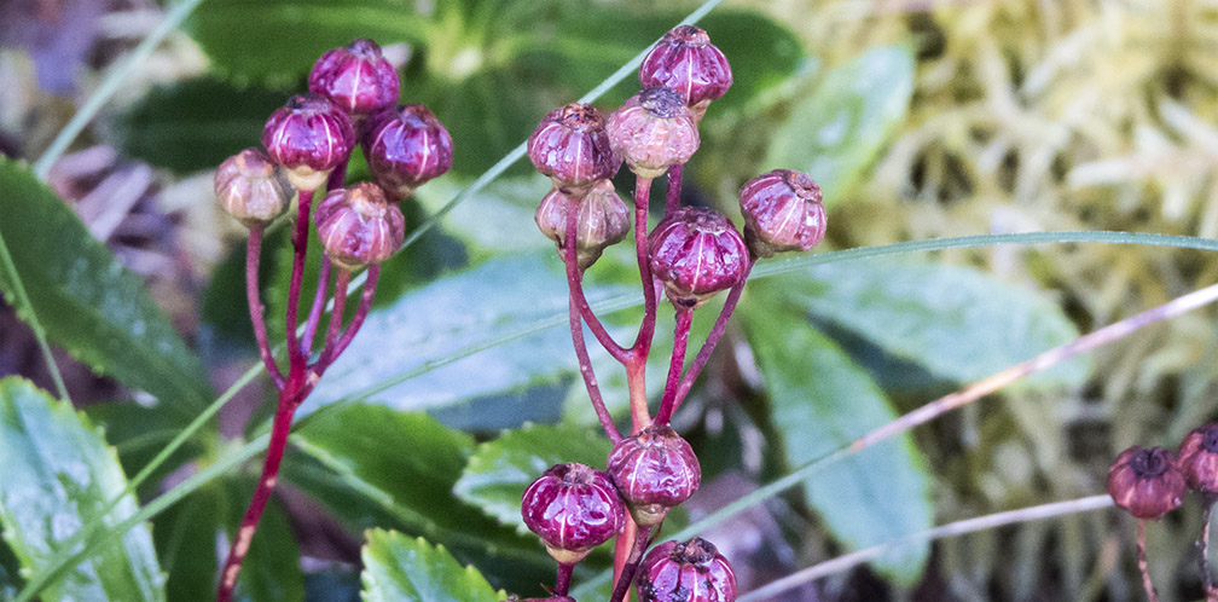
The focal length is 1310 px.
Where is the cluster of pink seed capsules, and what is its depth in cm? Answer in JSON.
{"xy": [328, 151], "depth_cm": 8.0}
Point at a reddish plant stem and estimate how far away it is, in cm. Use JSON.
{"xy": [649, 312], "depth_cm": 7.6}
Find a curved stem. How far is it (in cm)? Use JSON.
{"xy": [578, 331], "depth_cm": 8.0}
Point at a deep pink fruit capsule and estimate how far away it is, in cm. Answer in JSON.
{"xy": [573, 510], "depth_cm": 7.1}
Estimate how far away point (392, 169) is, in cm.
8.5
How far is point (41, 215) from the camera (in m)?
0.107
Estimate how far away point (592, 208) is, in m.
0.079
